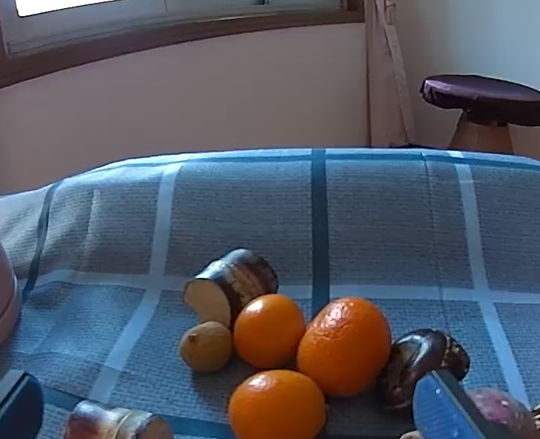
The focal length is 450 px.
Point 308,28 is more remote from the camera than point 121,103 by 63.5 cm.
The depth of point 447,296 is 25.8 cm.
Between point 303,56 and point 284,271, the lens is nearest to point 284,271.
Point 308,28 and point 284,271 are 171.5 cm apart.
Measured from the camera, point 61,410 is 18.3 cm away.
The real-world distance between point 303,56 and point 447,296 is approximately 168.3 cm.
The z-distance from the camera to point 368,56 is 220.3 cm.
Taking depth into account, point 121,103 and point 368,56 are 150.7 cm apart.
